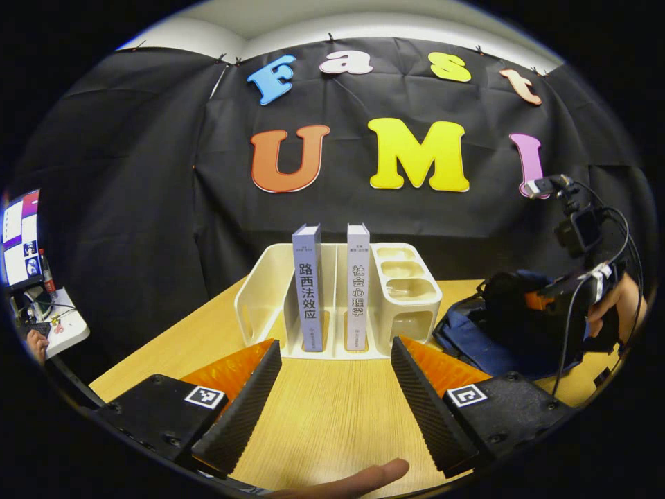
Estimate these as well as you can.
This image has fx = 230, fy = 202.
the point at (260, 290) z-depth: 42.0 cm.
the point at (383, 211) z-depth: 69.4 cm.
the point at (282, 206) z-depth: 73.7 cm.
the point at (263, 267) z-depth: 44.5 cm.
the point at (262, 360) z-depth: 11.1 cm.
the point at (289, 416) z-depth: 20.1 cm.
